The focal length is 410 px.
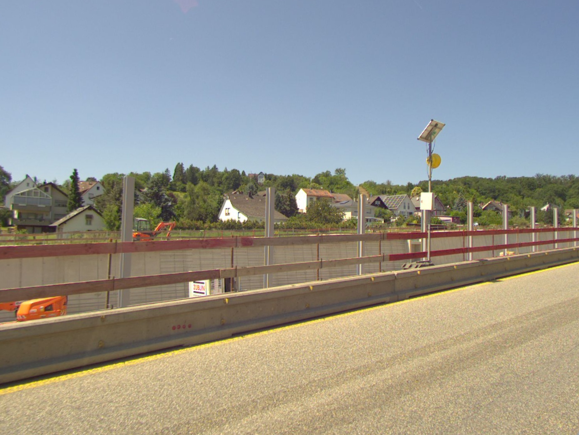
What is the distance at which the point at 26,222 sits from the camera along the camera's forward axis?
255 feet

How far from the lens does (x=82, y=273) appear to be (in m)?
29.7

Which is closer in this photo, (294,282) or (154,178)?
(294,282)

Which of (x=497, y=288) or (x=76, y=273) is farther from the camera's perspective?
(x=76, y=273)

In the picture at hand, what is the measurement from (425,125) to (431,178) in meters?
1.19

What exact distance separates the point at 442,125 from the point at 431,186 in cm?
144

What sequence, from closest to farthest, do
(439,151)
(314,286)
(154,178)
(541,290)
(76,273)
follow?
(541,290) < (439,151) < (76,273) < (314,286) < (154,178)

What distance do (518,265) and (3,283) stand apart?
2916 cm

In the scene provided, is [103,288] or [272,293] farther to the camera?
[272,293]

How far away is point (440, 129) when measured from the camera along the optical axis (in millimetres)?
10128

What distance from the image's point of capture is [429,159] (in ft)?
33.1

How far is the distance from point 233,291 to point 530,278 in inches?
843

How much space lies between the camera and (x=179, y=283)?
3447cm

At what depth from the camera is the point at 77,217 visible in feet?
188

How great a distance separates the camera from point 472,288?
29.6 ft

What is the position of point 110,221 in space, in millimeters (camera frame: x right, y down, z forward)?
(-25260, 532, 57510)

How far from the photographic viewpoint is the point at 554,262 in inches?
532

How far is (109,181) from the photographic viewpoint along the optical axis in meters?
78.4

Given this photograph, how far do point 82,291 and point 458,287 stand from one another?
27.8m

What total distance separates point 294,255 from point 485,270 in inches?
1326

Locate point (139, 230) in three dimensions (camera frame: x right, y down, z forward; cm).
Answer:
(-1191, 102, 3250)

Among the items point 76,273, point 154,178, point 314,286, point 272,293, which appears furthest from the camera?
point 154,178

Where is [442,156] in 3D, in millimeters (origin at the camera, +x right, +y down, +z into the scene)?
(3655, -1394, 10058)
